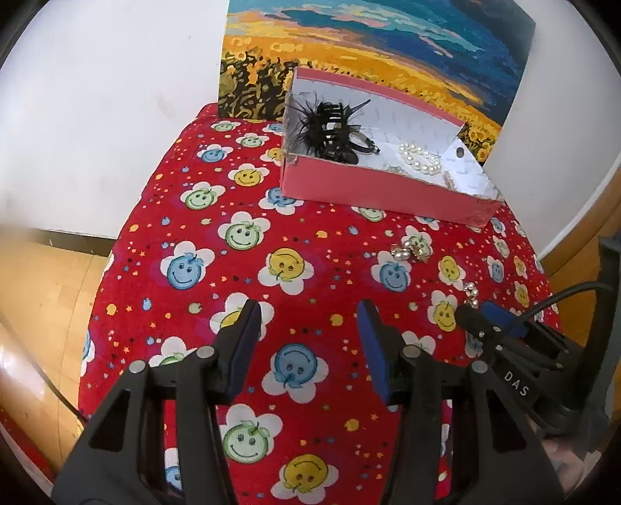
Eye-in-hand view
i need the depth for the surface at (363,148)
A rough figure will do. Answer in a sentence.

The camera sees the surface at (363,148) at a depth of 11 inches.

Let me know the depth of the surface at (478,336). A rough figure will do. Answer in a sentence.

The distance from the camera to the surface at (478,336) is 5 inches.

If I'm looking through this camera, how far away is the surface at (105,280)? A rough figure will do. Answer in a sentence.

Relative to the camera, the surface at (105,280) sits at a depth of 5 inches.

what depth is the surface at (190,173) at
A rough figure will do. Answer in a sentence.

The surface at (190,173) lies at roughly 8 inches from the camera.

What distance separates the surface at (483,202) from the camera? A rough figure will do. Answer in a sentence.

The camera's distance to the surface at (483,202) comes out to 8 inches.

